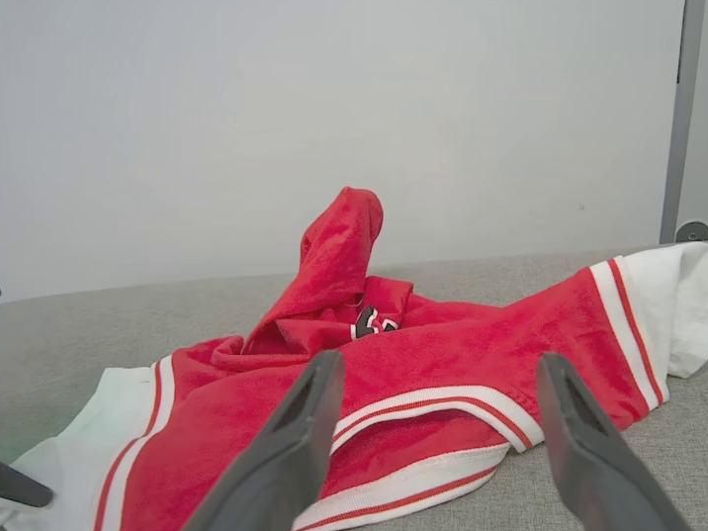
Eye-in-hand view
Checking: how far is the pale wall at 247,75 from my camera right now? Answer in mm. 620 millimeters.
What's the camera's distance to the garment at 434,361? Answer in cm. 26.0 centimeters, roughly.
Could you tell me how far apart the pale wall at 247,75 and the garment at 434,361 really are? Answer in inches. About 19.1 inches.
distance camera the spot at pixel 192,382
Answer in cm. Roughly 33.8 centimeters.
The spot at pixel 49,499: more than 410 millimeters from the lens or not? No
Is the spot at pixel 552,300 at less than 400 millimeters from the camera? Yes
